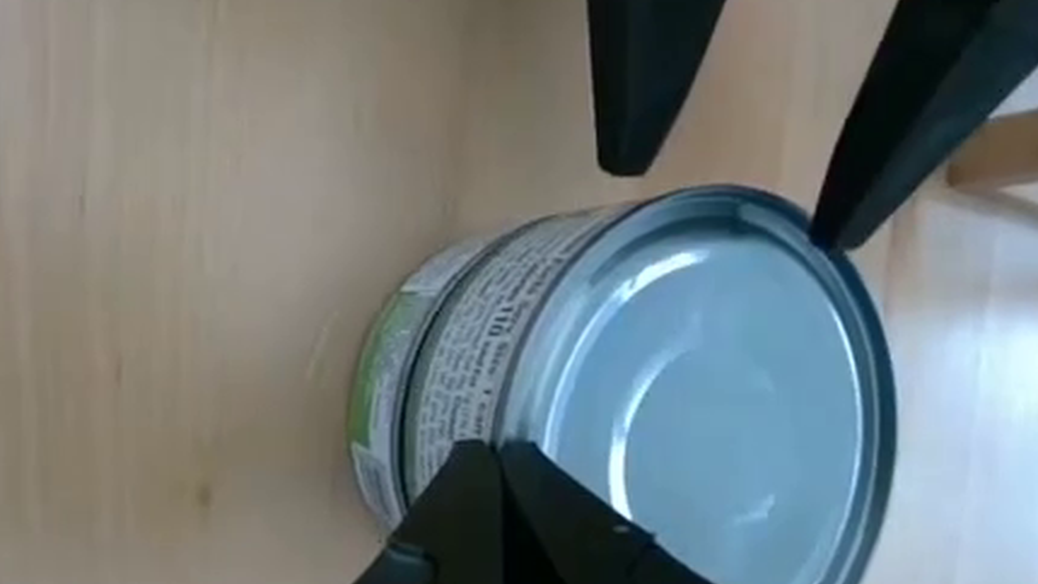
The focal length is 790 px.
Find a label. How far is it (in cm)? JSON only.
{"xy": [476, 336], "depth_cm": 12.5}
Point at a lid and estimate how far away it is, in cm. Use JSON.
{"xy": [701, 392], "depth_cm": 12.7}
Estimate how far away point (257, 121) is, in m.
0.160
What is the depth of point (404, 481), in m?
0.138
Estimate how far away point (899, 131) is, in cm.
11.6
